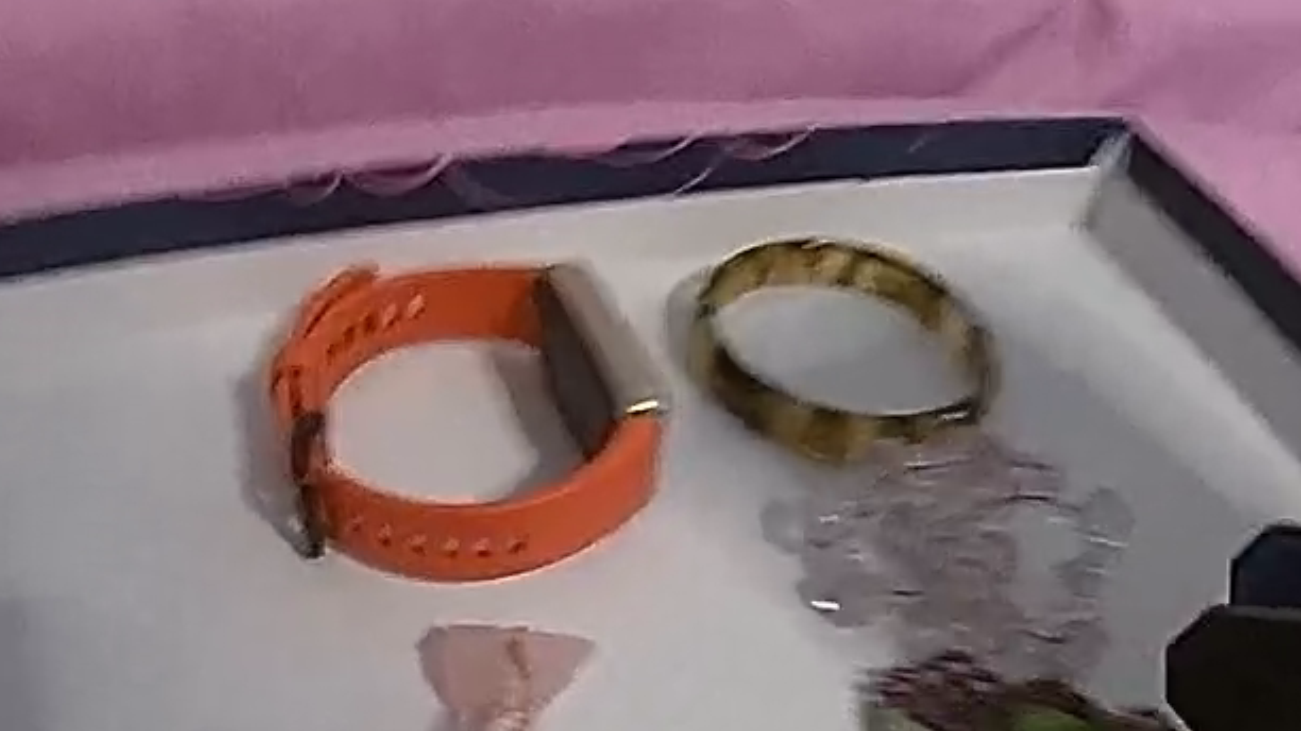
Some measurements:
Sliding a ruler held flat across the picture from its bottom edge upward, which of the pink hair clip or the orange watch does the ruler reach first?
the pink hair clip

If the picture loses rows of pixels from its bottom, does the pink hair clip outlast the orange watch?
no

